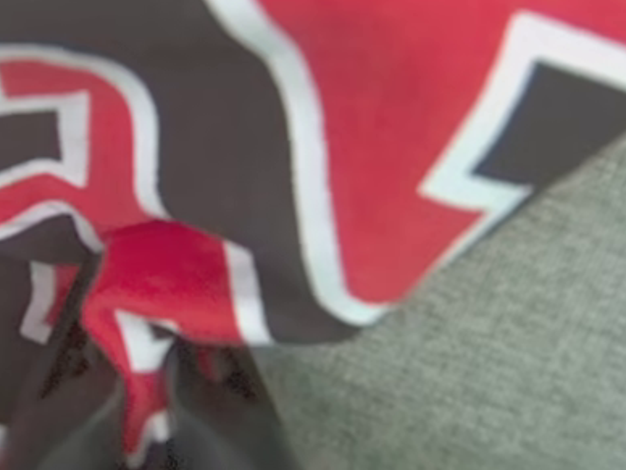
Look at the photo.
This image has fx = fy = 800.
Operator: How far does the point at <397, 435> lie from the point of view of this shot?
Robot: I'd say 104 millimeters.
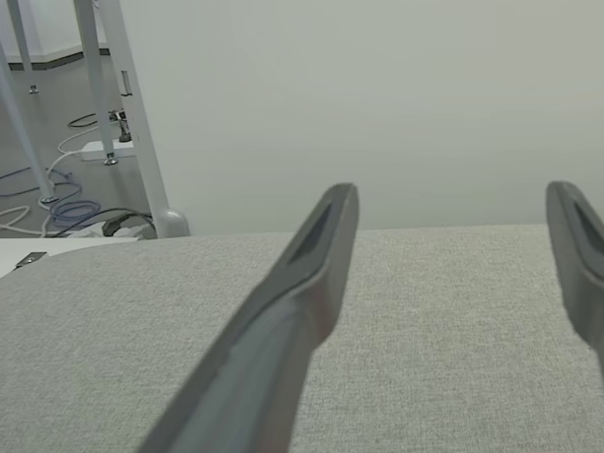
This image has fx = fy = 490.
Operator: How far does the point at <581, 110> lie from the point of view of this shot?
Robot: I'd say 560 millimeters.
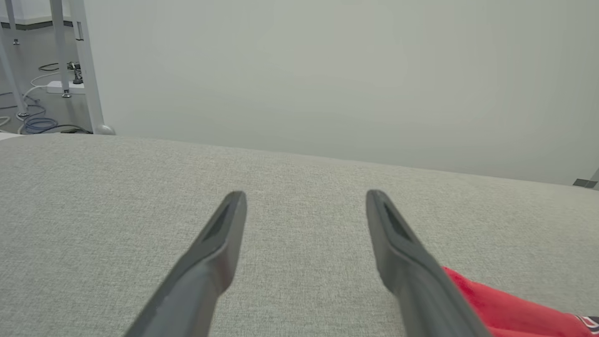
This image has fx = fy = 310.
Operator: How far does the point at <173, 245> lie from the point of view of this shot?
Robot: I'd say 256 millimeters.
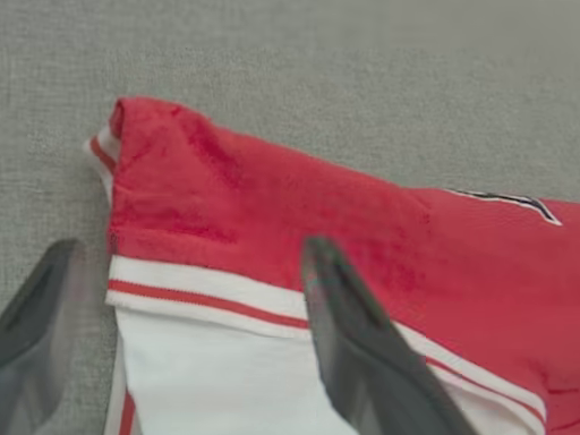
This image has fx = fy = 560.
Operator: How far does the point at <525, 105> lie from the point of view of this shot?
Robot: I'd say 352 millimeters.
